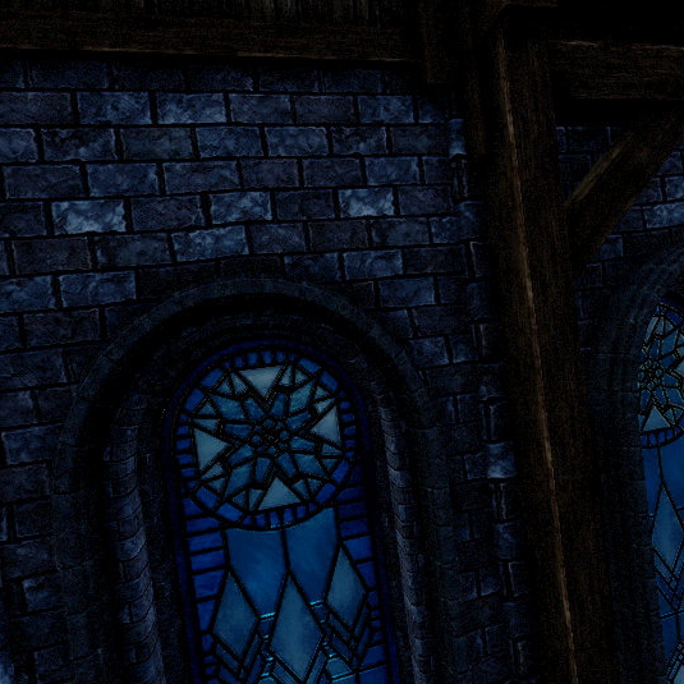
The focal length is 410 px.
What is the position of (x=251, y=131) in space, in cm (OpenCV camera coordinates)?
(-48, -114, 230)

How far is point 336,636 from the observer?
8.68 ft

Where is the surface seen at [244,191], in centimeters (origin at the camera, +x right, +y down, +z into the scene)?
(-52, -81, 228)

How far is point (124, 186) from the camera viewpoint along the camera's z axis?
218 centimetres

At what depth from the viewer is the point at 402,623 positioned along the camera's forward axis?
2.61m

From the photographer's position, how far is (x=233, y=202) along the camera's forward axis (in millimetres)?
2266

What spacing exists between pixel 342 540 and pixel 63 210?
2.46 meters

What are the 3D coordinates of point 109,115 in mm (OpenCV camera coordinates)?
(-1165, -1138, 2185)

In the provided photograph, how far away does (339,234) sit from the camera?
2353 millimetres

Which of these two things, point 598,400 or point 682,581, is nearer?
point 598,400

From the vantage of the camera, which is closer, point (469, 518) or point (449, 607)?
point (449, 607)

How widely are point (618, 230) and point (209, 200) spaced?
259cm

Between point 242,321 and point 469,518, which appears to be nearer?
point 242,321

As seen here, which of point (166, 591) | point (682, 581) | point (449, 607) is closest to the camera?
point (449, 607)

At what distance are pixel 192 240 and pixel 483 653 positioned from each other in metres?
2.95

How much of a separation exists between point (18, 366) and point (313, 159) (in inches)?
72.1

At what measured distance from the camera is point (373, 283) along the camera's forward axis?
237cm

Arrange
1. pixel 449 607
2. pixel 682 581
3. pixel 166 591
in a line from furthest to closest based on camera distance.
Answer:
pixel 682 581 > pixel 166 591 > pixel 449 607

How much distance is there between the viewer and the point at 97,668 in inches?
72.3

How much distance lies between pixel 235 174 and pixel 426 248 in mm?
1138

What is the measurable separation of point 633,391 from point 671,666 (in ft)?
8.60

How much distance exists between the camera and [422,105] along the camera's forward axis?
2470mm

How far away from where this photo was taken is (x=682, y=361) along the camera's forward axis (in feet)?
10.5
